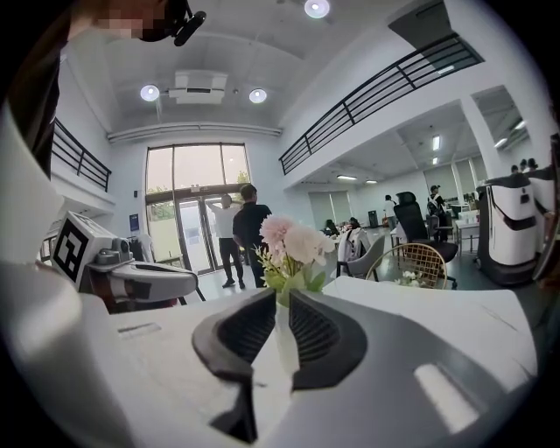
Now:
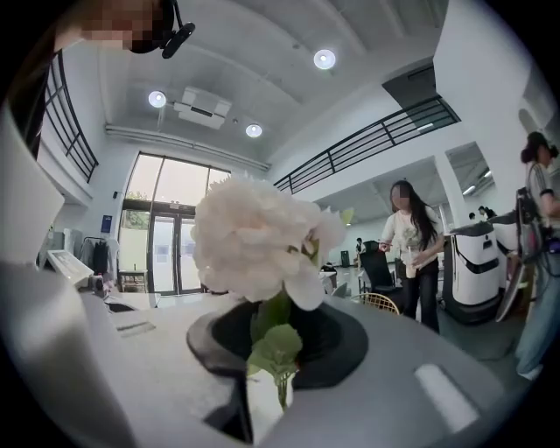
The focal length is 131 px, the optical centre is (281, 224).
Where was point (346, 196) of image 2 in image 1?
[370, 149]
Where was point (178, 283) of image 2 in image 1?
[214, 261]
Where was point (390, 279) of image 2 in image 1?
[426, 234]
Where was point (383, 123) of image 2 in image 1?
[398, 67]
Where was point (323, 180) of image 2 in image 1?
[342, 134]
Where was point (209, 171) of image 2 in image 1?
[221, 148]
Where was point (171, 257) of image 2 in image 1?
[203, 238]
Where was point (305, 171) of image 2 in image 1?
[322, 128]
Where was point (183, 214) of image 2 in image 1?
[205, 195]
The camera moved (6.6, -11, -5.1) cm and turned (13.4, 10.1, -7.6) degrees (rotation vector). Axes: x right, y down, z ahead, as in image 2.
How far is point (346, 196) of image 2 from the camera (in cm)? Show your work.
Match in image 1: (370, 149)
Lens distortion: too large to triangulate
Estimated depth ≈ 351.8 cm
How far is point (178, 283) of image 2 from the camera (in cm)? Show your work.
Match in image 1: (214, 261)
Lens distortion: too large to triangulate
Estimated depth ≈ 318.3 cm
